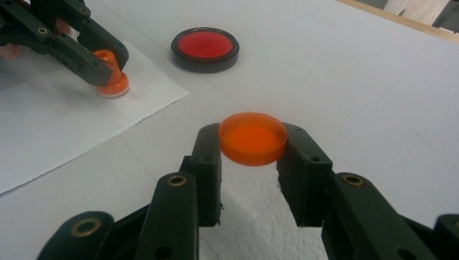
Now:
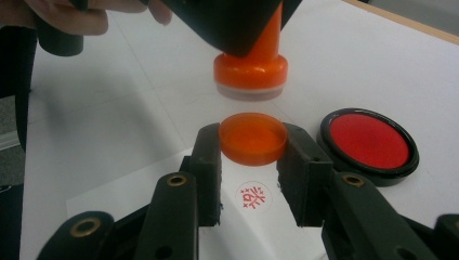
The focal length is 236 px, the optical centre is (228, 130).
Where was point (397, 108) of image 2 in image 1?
[242, 29]
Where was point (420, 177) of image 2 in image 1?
[242, 65]
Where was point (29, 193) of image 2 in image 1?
out of view
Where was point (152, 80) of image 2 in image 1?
hidden
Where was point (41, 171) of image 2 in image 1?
out of view
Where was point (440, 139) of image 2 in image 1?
[264, 44]
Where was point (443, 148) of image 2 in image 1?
[264, 49]
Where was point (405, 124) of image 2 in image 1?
[243, 37]
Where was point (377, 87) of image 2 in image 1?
[231, 17]
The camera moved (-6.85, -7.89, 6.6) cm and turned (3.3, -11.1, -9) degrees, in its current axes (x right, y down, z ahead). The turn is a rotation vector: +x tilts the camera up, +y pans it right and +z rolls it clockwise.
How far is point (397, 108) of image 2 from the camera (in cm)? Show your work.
In image 1: (242, 29)
Lens distortion: small
Corrected for the turn = (242, 29) rotated by (-3.3, 11.1, 9) degrees = (303, 48)
Shift in x = 303 - 397 = -94 px
Pixels from centre = 303 - 228 = 75 px
Depth = (focal length * move right - pixels from centre * move ahead) / shift = (236 * (-6.85) - 75 * 6.6) / (-94) = (-1616.6 - 495) / (-94) = -2111.6 / (-94) = 22.5 cm
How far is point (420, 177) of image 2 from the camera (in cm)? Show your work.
In image 1: (242, 65)
Lens distortion: small
Corrected for the turn = (242, 65) rotated by (-3.3, 11.1, 9) degrees = (298, 84)
Shift in x = 298 - 420 = -122 px
Pixels from centre = 298 - 228 = 70 px
Depth = (focal length * move right - pixels from centre * move ahead) / shift = (236 * (-6.85) - 70 * 6.6) / (-122) = (-1616.6 - 462) / (-122) = -2078.6 / (-122) = 17.0 cm
